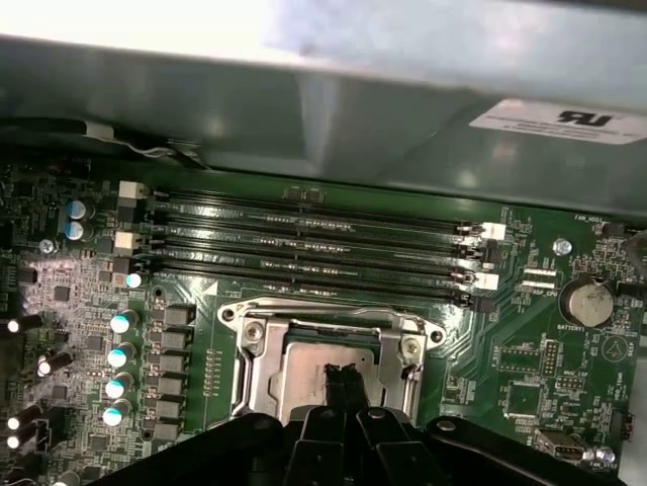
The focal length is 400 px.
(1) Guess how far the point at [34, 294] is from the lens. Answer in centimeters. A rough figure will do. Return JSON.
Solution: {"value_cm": 18}
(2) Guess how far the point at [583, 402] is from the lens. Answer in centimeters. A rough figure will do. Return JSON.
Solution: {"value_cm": 19}
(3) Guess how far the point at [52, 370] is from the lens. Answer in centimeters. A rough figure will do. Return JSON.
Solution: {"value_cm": 17}
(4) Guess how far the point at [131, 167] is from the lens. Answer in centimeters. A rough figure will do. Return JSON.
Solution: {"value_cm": 18}
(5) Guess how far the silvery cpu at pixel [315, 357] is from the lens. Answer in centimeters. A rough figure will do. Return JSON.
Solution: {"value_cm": 18}
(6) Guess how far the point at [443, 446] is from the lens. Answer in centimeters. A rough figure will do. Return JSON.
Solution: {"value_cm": 10}
